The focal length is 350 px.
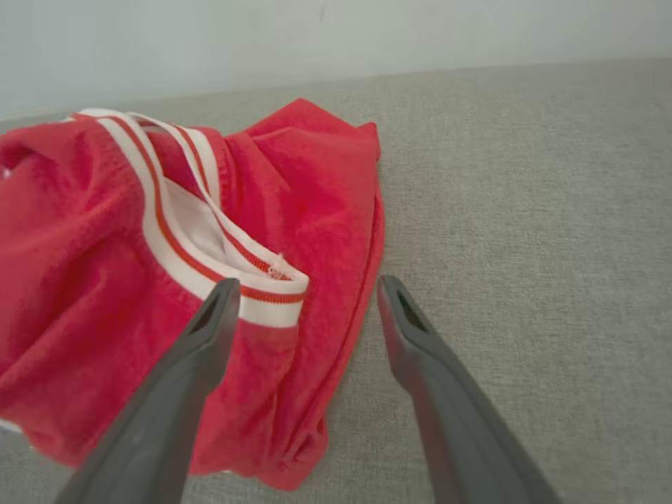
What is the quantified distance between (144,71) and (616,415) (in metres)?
0.638

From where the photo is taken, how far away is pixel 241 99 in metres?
0.343

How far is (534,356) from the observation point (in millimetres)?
154

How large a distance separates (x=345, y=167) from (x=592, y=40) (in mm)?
416

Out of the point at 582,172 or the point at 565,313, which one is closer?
the point at 565,313

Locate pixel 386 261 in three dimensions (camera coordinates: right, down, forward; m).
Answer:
(0.028, 0.005, 0.192)

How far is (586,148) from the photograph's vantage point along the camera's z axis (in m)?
0.223

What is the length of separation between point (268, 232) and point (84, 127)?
74 millimetres

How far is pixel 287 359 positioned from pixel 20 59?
69.7 centimetres

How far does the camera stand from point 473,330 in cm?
16.4

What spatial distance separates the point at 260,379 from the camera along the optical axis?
0.122m

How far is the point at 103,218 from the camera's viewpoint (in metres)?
0.104

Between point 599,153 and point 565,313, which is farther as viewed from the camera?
point 599,153

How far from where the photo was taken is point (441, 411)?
0.222ft

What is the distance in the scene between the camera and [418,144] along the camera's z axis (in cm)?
24.5

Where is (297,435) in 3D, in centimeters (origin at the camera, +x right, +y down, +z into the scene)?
(-1.5, 7.2, 12.7)

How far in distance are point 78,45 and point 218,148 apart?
20.79 inches

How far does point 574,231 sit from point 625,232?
0.025 m

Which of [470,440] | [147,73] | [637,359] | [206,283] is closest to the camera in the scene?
[470,440]

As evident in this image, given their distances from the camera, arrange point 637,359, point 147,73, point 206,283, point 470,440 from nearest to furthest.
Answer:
point 470,440, point 206,283, point 637,359, point 147,73

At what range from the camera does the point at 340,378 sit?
0.482 feet

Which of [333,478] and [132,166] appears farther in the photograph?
[333,478]

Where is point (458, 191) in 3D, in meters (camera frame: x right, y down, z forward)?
(0.074, -0.037, 0.214)
